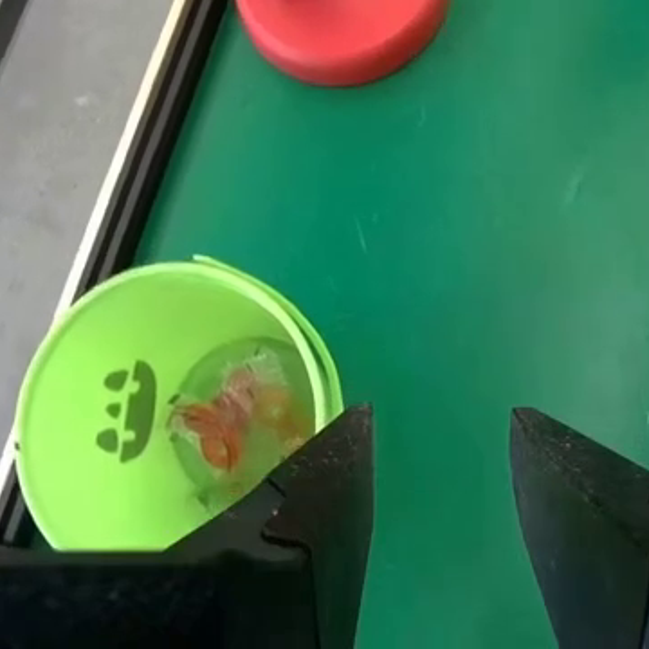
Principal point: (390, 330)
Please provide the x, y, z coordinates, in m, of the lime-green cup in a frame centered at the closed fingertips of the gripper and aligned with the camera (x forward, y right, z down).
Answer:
[0.196, -0.159, 0.065]
